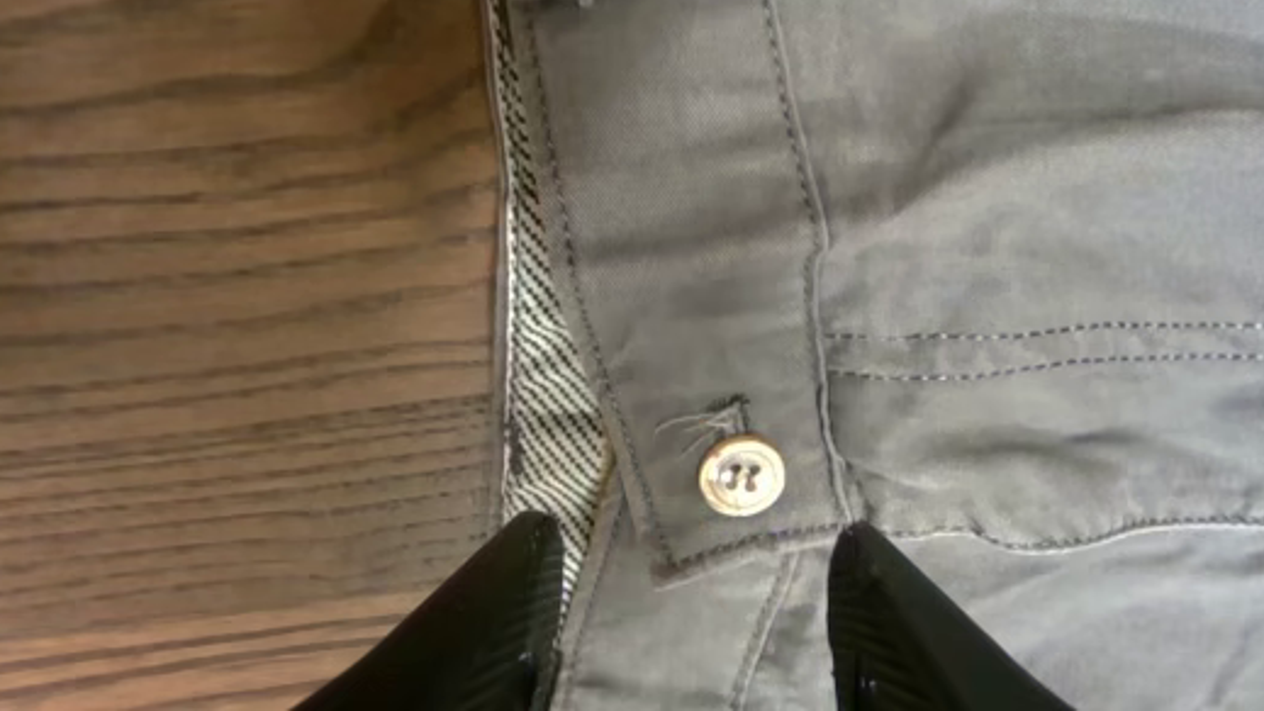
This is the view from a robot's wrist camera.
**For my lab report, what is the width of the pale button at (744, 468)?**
Roughly 0.016 m

